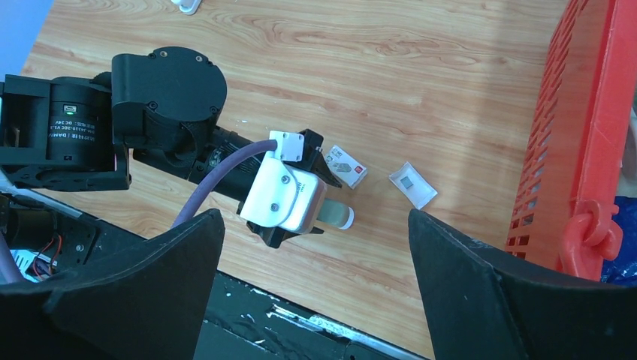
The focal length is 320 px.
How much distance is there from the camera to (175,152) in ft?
0.804

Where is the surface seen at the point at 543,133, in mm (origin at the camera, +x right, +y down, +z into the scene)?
(212, -41, 297)

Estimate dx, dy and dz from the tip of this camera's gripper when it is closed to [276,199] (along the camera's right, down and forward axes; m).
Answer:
(-0.020, -0.003, 0.070)

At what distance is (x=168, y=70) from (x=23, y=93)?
0.344 ft

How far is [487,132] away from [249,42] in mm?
368

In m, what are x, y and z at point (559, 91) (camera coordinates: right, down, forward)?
(0.213, -0.076, 0.278)

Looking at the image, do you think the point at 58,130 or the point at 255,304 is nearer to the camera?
the point at 58,130

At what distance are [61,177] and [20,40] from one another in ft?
2.157

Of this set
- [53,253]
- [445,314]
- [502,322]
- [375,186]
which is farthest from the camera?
[53,253]

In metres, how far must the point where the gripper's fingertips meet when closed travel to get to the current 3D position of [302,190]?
0.068

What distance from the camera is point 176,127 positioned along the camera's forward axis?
0.210 meters

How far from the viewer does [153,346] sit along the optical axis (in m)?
0.086

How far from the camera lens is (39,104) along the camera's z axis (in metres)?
0.218

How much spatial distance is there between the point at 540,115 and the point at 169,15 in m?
0.586

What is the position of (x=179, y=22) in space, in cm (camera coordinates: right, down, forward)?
(-23.4, -26.9, 55.2)

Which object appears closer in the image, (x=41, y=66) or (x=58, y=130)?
(x=58, y=130)

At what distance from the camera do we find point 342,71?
0.454 m

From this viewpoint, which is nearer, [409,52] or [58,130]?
[58,130]

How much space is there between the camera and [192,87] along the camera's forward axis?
0.683ft

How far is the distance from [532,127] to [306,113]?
277 mm

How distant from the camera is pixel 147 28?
1.868ft

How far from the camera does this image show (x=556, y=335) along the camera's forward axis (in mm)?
58

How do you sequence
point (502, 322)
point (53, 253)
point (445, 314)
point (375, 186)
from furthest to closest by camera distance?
point (53, 253), point (375, 186), point (445, 314), point (502, 322)

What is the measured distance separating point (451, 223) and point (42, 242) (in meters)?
0.598

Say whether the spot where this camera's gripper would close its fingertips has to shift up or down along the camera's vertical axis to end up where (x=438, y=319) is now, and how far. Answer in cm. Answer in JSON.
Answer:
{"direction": "down", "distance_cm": 3.1}

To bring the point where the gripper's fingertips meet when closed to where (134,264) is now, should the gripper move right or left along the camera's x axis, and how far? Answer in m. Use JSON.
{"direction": "left", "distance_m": 0.041}

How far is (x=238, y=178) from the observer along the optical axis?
276 millimetres
